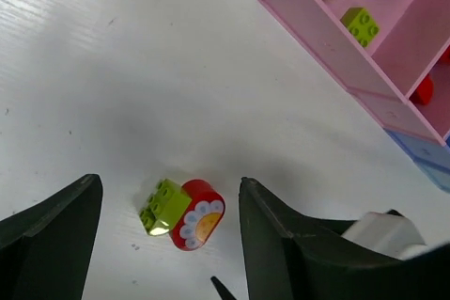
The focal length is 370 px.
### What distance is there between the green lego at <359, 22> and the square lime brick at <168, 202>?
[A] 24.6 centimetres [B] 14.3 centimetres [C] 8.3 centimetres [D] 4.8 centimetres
[A]

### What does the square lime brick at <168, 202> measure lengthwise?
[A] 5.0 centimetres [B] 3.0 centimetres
[A]

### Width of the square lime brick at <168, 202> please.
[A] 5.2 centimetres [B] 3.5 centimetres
[B]

